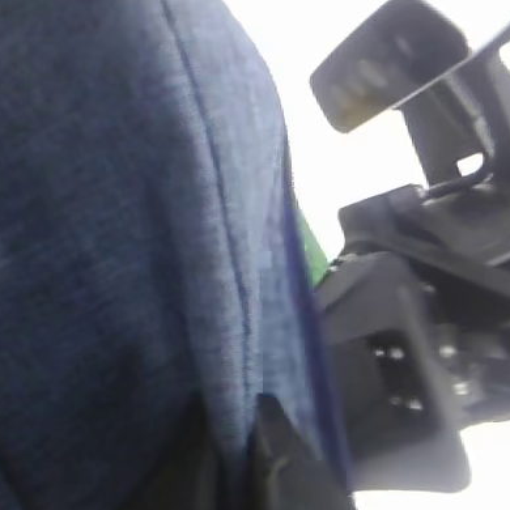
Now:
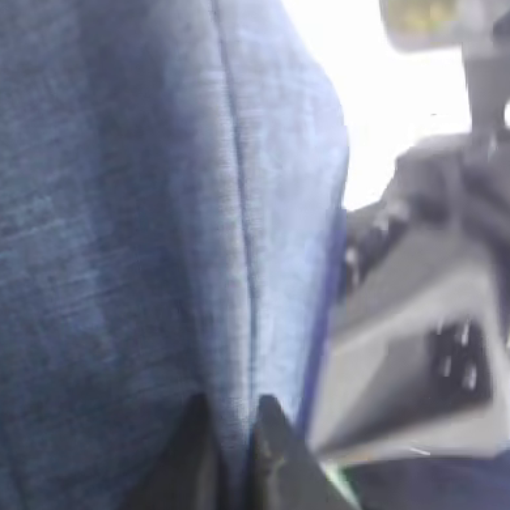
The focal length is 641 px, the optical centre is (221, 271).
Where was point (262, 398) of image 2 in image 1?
moved
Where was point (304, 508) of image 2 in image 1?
on the gripper
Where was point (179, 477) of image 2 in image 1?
on the gripper
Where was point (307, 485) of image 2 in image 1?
on the gripper
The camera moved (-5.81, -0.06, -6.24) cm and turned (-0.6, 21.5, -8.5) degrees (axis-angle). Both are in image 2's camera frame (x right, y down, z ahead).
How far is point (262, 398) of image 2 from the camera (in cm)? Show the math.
Same point in image 1: it moved, so can't triangulate
Estimated depth ≈ 11.2 cm
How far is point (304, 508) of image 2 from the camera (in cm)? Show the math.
Same point in image 1: it moves with the camera, so can't triangulate
Estimated depth ≈ 8.0 cm
